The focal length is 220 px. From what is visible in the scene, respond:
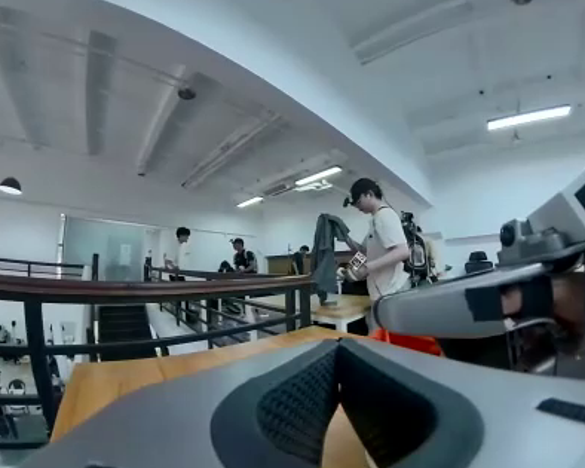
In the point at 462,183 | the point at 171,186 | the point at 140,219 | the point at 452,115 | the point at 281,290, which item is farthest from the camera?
the point at 171,186

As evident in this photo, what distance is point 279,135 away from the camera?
3.90 meters

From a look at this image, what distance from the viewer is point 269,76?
1234mm

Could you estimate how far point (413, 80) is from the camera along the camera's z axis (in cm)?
239.4

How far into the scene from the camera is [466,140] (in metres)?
3.19

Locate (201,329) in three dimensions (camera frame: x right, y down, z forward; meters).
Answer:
(-1.220, 1.226, 2.789)

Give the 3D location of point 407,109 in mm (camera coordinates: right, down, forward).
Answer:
(1758, -2016, 2958)

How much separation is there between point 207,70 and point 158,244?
5.53 m

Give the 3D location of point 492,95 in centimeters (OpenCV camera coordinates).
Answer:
(288.9, -213.4, 219.1)

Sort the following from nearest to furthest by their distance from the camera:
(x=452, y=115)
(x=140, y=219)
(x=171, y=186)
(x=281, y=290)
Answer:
1. (x=281, y=290)
2. (x=452, y=115)
3. (x=140, y=219)
4. (x=171, y=186)

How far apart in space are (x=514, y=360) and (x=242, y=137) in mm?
4377

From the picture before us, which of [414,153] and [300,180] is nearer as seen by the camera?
[414,153]

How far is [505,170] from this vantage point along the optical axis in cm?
290.7

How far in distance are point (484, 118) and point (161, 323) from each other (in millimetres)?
6587

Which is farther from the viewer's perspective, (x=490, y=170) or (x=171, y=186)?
(x=171, y=186)

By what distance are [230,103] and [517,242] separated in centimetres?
382.1

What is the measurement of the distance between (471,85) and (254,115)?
3.33 meters

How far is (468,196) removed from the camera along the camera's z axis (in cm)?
340.8

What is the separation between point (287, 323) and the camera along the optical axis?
4.492 feet

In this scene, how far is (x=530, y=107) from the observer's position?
6.768 ft

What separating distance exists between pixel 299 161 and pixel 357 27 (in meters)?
3.02

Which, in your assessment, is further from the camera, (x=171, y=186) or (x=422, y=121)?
(x=171, y=186)

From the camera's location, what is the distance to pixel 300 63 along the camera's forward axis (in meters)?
1.45
